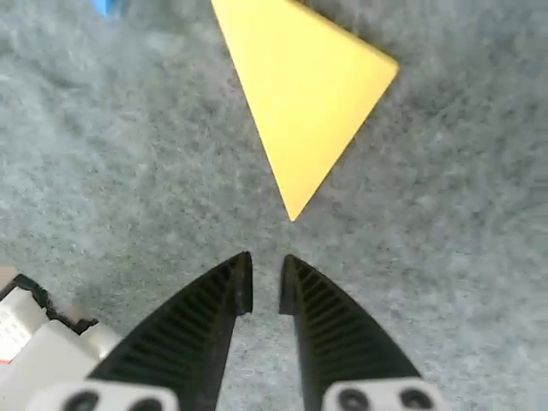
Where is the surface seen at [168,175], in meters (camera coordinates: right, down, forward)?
(-0.050, -0.013, 0.168)

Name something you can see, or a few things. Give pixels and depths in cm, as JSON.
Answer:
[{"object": "yellow triangle", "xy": [300, 94], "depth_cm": 13.2}]

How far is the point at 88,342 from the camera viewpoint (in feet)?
0.727

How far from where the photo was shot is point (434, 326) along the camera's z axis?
0.187 m

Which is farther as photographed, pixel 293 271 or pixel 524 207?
pixel 524 207

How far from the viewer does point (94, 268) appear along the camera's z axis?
0.206 m

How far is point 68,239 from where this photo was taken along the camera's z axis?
199mm

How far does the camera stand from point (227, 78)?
0.140 meters

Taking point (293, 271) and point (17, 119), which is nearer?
point (293, 271)

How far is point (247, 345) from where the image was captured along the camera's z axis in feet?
0.728

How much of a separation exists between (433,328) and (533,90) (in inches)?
4.55

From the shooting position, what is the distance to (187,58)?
0.139m

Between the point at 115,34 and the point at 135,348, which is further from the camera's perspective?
the point at 115,34

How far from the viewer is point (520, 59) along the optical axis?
0.120m

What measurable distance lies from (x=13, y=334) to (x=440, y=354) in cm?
23.4

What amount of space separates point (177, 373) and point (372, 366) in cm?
4.2

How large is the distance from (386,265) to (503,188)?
5.6 centimetres

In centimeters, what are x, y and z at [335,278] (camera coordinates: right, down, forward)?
(2.5, 3.4, 18.3)
